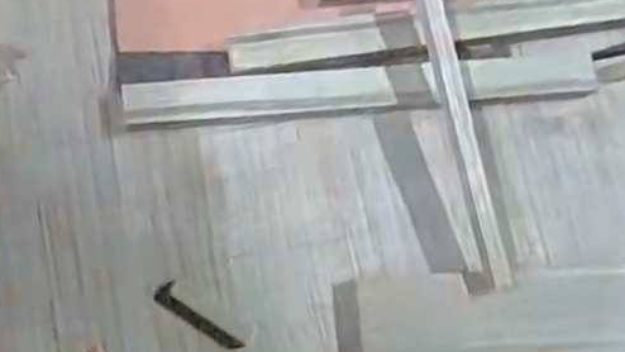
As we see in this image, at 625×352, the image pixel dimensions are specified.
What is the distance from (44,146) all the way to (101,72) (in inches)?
2.64

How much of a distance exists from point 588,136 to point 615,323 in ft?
0.449

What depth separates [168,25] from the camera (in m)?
0.617

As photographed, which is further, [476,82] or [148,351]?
[476,82]

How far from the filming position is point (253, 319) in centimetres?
58.7

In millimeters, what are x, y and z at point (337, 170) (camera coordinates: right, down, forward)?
(16, -4, 613)

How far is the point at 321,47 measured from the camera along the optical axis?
61.8 centimetres

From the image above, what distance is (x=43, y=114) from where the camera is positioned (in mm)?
595

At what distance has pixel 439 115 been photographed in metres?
0.620

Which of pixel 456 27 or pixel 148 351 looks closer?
pixel 148 351

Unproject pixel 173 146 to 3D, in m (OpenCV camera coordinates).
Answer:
(-0.099, -0.021, 0.606)

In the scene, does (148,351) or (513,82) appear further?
(513,82)

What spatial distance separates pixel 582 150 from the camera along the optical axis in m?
0.654

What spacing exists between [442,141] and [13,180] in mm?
302

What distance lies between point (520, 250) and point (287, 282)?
6.55 inches

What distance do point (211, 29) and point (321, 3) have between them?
8.3cm

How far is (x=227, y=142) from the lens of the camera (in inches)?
24.01

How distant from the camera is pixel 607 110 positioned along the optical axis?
2.163 ft

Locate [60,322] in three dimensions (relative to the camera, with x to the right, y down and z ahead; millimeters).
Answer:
(-172, 100, 570)

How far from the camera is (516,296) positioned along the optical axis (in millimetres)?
596

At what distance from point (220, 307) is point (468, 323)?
6.55 inches
